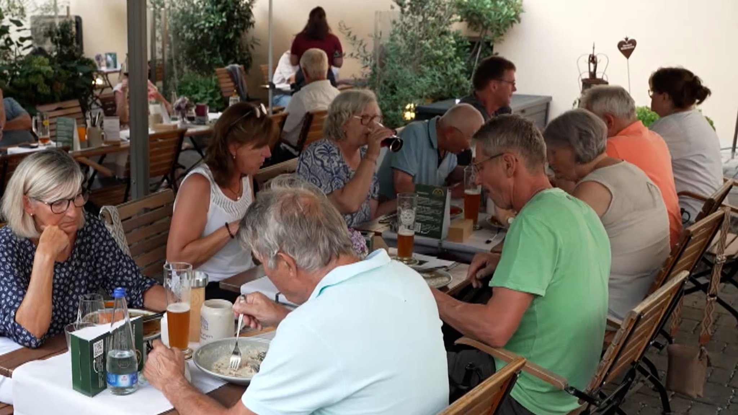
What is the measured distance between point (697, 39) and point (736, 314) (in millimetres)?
6690

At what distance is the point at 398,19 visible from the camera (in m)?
10.3

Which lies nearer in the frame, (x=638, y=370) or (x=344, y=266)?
(x=344, y=266)

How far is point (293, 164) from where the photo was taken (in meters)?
5.02

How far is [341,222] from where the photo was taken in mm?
2039

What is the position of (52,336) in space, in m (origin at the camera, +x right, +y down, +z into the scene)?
(-0.96, 0.39, 2.63)

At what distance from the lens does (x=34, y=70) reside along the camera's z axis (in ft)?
20.5

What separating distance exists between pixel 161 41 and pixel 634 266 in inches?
179

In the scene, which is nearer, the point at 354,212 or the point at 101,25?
the point at 354,212

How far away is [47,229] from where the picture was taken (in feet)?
8.48

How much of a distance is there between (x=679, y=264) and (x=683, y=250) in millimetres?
139

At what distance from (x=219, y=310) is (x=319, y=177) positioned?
194 centimetres

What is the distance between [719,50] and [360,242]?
9378 mm

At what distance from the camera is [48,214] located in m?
2.69

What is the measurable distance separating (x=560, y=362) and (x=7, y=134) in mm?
4716

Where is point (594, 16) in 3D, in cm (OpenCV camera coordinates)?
(302, -257, 1168)

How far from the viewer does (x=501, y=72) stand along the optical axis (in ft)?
20.0

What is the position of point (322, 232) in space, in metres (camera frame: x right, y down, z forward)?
(-0.11, 0.06, 1.98)

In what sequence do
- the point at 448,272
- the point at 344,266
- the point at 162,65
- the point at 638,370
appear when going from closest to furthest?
the point at 344,266 < the point at 448,272 < the point at 638,370 < the point at 162,65

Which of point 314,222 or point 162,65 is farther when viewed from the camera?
point 162,65

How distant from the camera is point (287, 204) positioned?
2.02 m

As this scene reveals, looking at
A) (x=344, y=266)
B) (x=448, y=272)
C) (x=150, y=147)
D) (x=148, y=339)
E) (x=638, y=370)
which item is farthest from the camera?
(x=150, y=147)

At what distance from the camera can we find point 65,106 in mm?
6492
